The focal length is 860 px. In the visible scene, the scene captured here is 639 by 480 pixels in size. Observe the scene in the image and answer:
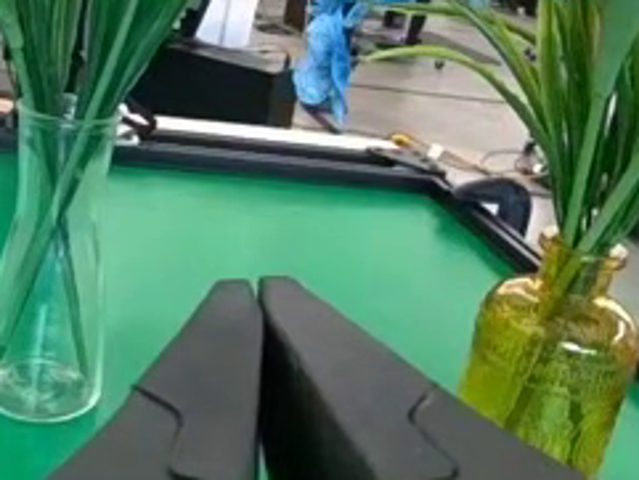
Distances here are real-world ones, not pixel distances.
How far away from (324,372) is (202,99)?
3035mm

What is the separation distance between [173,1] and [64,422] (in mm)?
198

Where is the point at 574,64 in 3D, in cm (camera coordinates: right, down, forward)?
(9.4, -6.7, 34.5)

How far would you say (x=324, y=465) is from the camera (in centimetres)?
7.6

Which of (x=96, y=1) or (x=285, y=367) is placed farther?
(x=96, y=1)

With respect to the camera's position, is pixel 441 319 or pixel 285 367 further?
pixel 441 319

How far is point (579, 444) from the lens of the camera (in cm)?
40.1

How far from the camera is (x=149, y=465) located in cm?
6.1

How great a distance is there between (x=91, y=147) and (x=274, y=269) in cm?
27.5

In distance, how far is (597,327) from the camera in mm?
392

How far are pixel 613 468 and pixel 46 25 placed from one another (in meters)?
0.356

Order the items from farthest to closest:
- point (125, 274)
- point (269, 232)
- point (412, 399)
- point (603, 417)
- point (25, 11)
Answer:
point (269, 232)
point (125, 274)
point (603, 417)
point (25, 11)
point (412, 399)

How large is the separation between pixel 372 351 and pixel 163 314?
43.8cm

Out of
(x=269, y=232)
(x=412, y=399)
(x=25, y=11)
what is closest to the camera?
(x=412, y=399)

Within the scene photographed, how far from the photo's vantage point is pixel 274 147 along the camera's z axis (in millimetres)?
854

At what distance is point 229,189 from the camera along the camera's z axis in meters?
0.751

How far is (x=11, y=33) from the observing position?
1.078ft

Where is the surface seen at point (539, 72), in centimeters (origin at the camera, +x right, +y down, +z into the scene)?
(8.5, -6.7, 35.7)

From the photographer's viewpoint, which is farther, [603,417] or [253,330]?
[603,417]

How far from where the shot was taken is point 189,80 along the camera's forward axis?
119.55 inches

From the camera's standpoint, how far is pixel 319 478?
0.253ft

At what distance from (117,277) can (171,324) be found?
63mm

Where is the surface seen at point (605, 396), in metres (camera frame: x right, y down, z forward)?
(0.117, 0.065, 0.396)
